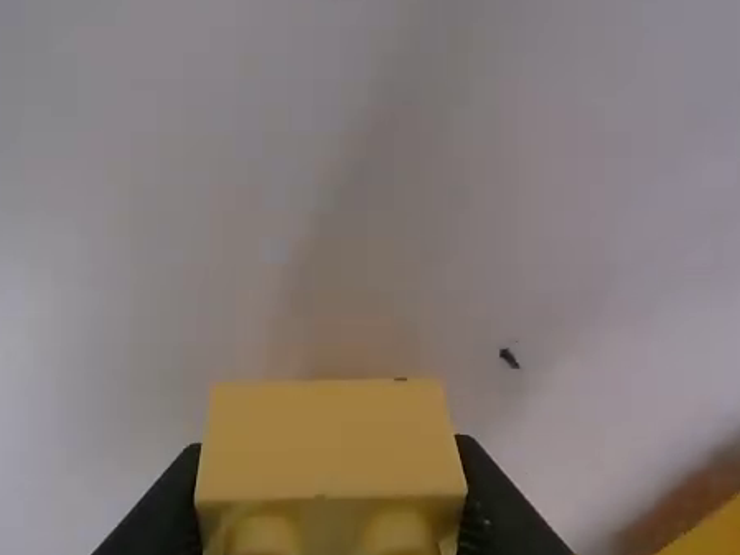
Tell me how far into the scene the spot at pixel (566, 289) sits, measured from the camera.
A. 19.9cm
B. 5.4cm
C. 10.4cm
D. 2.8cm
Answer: C
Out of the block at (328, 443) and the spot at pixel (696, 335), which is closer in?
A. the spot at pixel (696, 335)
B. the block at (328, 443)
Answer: B
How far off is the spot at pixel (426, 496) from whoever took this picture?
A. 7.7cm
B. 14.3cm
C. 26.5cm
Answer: A
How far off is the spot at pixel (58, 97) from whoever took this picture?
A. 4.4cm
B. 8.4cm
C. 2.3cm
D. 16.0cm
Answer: B
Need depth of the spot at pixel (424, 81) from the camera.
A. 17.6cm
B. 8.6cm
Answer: B
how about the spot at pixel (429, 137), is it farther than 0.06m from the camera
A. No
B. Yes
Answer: B
